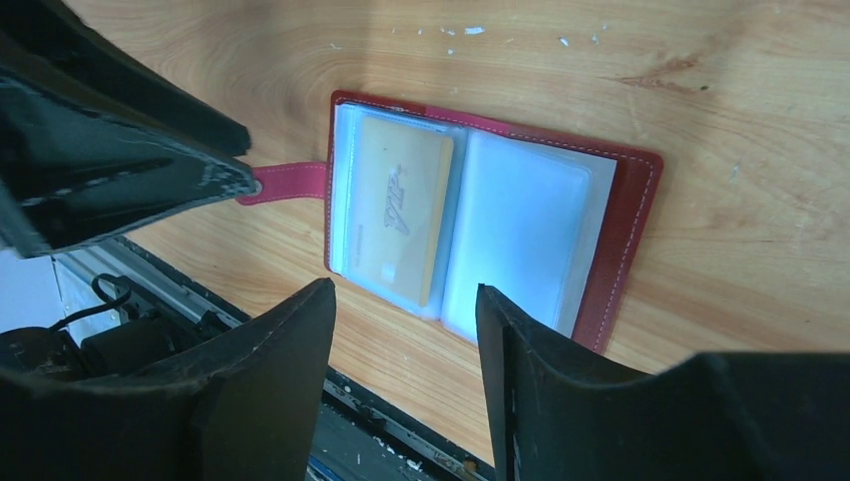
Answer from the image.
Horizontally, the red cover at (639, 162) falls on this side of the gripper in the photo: right
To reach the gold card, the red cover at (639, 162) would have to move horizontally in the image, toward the left.
